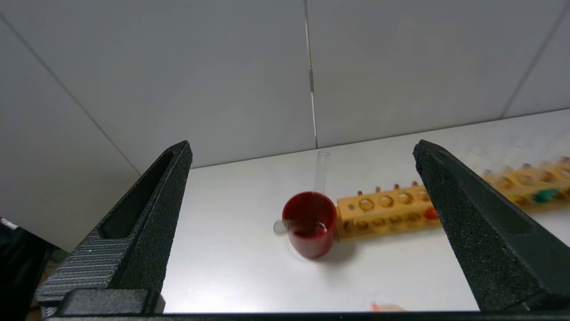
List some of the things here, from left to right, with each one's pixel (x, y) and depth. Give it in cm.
1. red cup: [317, 213], 50.0 cm
2. clear test tube: [320, 176], 58.5 cm
3. clear test tube: [476, 158], 55.6 cm
4. clear test tube: [559, 151], 53.9 cm

